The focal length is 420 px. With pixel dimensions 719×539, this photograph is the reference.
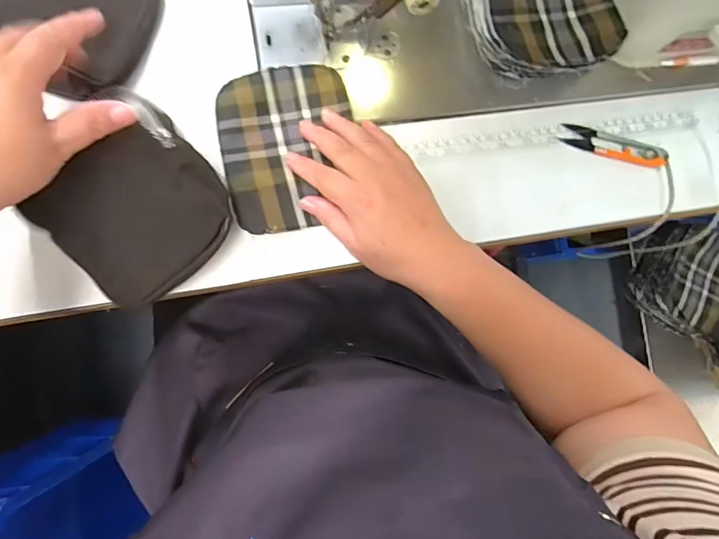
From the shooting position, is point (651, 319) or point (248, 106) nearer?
point (248, 106)

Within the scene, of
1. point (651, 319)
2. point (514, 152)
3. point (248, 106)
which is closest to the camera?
point (248, 106)

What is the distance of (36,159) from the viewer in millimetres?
239

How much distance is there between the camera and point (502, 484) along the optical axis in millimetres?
209

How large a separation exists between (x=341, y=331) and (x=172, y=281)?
25.8cm

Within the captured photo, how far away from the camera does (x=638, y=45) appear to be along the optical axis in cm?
39.1

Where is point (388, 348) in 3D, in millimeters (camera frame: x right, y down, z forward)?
(36, 99, 526)

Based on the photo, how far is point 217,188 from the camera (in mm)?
322

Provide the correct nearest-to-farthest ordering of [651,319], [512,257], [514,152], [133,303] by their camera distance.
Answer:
[133,303] < [514,152] < [651,319] < [512,257]

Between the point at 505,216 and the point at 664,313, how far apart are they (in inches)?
15.10

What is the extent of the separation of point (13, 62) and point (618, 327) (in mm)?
1234

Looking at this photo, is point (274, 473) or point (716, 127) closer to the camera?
point (274, 473)

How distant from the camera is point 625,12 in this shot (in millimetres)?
382

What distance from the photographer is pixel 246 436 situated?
274 millimetres

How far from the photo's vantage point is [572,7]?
38.5cm

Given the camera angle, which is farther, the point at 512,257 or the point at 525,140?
the point at 512,257

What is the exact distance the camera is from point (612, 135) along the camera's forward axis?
0.405 meters

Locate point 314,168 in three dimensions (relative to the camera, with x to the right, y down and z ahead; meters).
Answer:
(-0.036, -0.080, 0.331)

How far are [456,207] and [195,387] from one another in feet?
1.088

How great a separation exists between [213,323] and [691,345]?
2.213ft

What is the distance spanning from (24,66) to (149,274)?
148mm

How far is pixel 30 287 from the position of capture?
1.030 feet

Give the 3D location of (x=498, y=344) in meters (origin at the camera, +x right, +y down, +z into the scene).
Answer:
(0.117, 0.063, 0.359)
